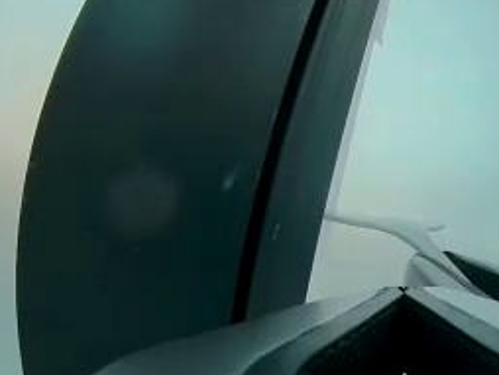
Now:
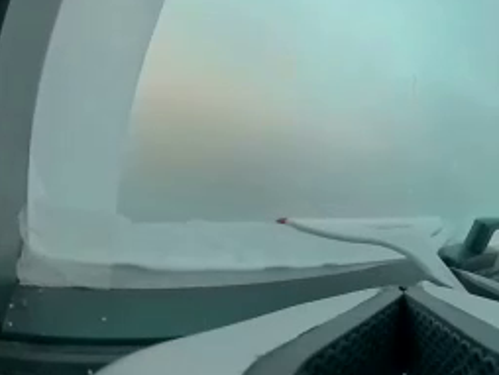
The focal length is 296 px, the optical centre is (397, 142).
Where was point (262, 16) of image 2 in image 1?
[374, 247]
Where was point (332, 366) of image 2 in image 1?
on the gripper
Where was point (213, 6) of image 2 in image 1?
[350, 252]
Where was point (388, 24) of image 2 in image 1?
[438, 220]
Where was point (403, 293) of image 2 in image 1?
on the gripper
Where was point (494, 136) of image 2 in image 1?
out of view
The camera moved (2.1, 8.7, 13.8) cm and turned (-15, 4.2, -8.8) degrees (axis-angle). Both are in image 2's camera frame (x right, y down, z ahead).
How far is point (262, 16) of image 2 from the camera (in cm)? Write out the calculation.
Same point in image 1: (374, 247)
Lens distortion: too large to triangulate
Estimated depth ≈ 14.3 cm
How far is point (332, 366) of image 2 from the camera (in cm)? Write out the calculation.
Same point in image 1: it moves with the camera, so can't triangulate
Estimated depth ≈ 6.7 cm
